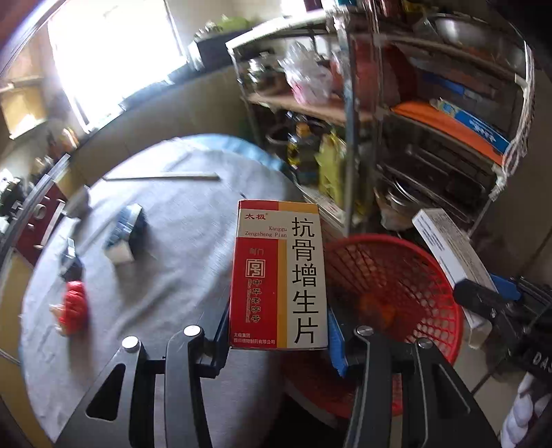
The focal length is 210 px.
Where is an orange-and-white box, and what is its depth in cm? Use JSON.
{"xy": [278, 308], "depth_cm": 9.1}
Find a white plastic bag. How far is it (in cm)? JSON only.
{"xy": [309, 80], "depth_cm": 47.2}
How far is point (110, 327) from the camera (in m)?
0.201
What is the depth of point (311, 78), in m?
0.468
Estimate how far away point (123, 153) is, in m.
1.145
